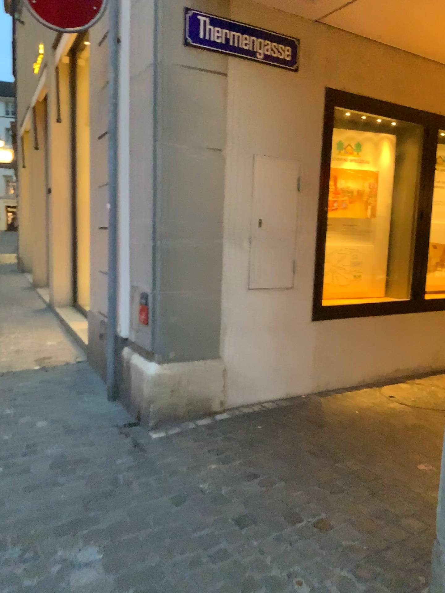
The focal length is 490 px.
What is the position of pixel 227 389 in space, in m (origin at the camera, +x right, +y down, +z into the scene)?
(0.04, 0.68, 3.38)

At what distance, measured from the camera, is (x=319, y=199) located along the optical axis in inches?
140

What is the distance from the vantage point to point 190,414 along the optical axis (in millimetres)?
3207

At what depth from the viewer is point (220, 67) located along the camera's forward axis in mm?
3049

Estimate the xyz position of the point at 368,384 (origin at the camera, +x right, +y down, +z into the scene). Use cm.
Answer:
(123, 79, 413)

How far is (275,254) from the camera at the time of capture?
11.2 feet

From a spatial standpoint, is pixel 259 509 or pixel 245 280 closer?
pixel 259 509

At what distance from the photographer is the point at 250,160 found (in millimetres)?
3240

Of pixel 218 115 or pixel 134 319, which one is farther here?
pixel 134 319

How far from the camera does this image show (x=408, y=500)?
223cm

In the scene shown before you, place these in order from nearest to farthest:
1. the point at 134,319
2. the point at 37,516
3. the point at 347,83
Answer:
the point at 37,516 → the point at 134,319 → the point at 347,83

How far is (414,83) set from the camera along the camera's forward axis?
156 inches

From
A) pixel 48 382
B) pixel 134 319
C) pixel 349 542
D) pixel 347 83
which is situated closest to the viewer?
pixel 349 542

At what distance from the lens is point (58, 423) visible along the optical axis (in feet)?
10.1

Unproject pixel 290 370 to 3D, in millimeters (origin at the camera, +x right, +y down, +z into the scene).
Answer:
(503, 595, 3631)

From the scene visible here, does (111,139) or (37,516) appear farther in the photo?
(111,139)

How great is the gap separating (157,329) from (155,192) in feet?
2.72

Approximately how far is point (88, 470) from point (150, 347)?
83 centimetres

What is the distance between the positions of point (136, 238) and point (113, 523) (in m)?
1.77

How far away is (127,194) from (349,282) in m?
2.11

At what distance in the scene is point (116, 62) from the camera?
331 cm

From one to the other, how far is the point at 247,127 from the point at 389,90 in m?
1.38

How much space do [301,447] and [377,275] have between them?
6.91ft
